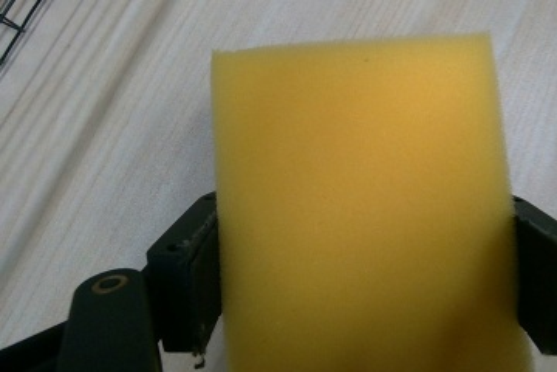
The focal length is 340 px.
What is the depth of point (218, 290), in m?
0.079
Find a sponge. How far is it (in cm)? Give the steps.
Pixel: (359, 179)
Edges: (219, 218), (510, 202)
Apparent span = sqrt((510 - 219)^2 + (218 - 202)^2) = 291 px
True span ≈ 6.9 cm
Depth = focal length * true span / apparent span = 340 * 6.9 / 291 = 8.1 cm
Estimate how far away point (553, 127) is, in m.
0.120
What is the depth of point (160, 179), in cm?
11.3
